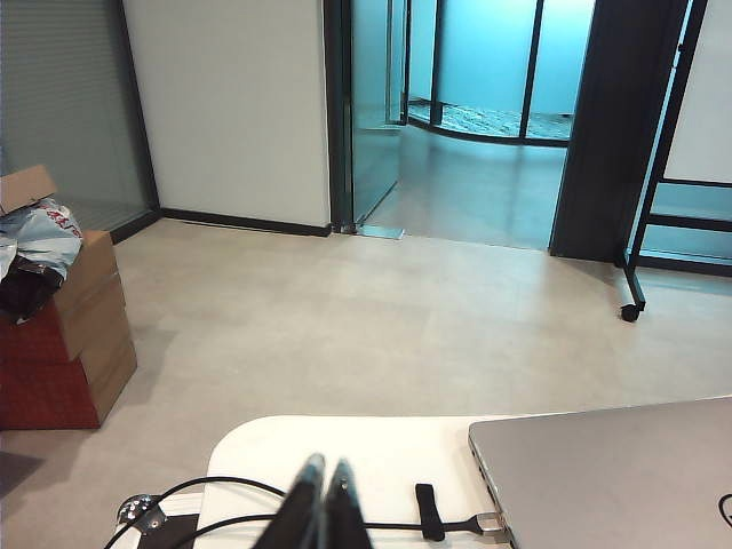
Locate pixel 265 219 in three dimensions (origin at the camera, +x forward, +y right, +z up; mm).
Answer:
(2632, -557, 289)

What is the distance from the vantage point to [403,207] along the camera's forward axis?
9.734ft

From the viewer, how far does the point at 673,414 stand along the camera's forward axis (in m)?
0.432

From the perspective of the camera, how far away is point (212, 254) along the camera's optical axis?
2.381 m

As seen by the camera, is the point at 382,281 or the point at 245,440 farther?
the point at 382,281

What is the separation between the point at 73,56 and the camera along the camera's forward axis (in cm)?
213.5

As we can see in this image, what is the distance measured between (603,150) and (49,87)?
87.35 inches

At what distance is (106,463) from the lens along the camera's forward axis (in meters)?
1.275

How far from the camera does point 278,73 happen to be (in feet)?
7.477

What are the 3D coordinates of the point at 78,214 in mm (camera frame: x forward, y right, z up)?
(2273, -1295, 268)

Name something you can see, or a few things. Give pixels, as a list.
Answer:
- cable (378, 527)

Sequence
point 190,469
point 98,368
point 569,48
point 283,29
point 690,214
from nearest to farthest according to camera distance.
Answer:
1. point 190,469
2. point 98,368
3. point 690,214
4. point 283,29
5. point 569,48

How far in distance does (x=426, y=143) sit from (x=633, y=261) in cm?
265.9

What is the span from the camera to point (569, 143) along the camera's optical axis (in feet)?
7.108

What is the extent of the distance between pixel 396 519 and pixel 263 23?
2.262m

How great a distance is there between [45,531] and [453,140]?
393.5 centimetres

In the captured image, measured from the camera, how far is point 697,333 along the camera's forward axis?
1813 mm

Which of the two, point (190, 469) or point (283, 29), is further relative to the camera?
point (283, 29)
